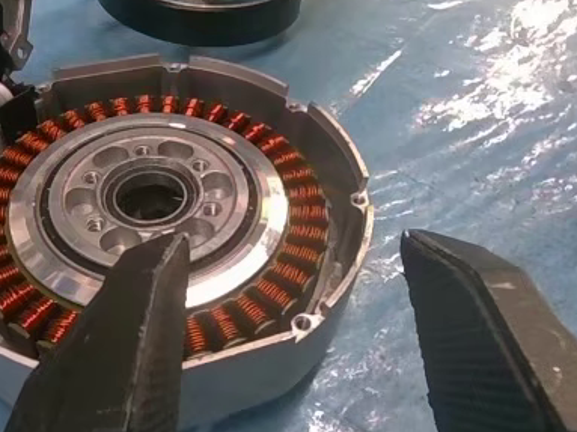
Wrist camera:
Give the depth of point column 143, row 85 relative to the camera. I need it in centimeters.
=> ~15.2 cm
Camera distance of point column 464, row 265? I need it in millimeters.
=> ~85 mm
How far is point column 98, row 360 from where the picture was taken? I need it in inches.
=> ~2.6 in
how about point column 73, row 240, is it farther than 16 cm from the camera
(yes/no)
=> no
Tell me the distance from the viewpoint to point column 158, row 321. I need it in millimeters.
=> ~82 mm
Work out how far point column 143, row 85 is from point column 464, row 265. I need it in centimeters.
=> ~10.1 cm
